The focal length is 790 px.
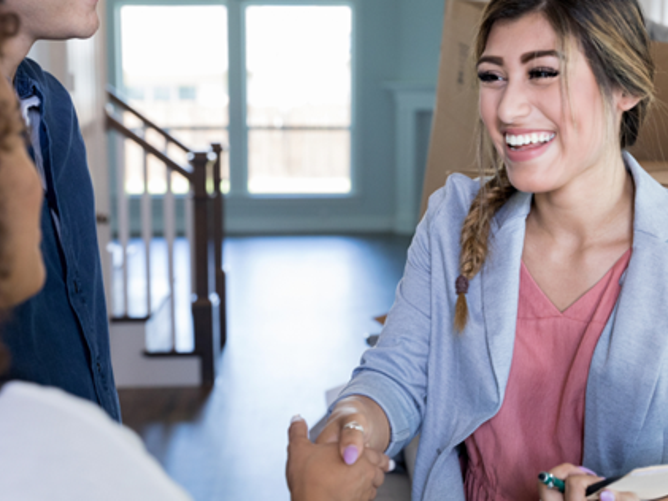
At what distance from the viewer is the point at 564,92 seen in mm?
1091

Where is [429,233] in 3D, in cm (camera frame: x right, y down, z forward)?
(15, -3, 127)

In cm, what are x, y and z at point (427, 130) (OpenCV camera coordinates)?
(91, -117, 766)

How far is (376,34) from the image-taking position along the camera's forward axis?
7.64 meters

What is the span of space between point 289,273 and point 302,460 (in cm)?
503

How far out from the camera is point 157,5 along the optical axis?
771 cm

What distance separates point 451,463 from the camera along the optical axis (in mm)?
1204

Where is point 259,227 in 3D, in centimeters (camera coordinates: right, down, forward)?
(-74, -23, 788)

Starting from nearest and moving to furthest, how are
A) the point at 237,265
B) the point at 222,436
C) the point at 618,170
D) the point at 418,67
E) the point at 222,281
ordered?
the point at 618,170 < the point at 222,436 < the point at 222,281 < the point at 237,265 < the point at 418,67

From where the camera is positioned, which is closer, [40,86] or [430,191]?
[40,86]

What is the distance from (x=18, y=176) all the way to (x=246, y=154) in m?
7.37

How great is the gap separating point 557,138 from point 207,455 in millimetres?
2287

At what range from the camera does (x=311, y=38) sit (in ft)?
25.4

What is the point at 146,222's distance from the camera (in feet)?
13.1

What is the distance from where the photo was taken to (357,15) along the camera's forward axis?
25.0 feet

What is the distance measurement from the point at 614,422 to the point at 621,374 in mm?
68

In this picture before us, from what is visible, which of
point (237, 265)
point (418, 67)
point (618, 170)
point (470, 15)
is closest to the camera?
point (618, 170)

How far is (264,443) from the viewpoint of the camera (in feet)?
10.3

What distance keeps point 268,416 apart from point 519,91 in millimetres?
2525

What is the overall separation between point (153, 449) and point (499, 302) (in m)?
2.24

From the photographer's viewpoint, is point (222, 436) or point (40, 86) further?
point (222, 436)

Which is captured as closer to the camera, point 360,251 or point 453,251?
point 453,251

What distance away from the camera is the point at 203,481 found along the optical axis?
283 cm
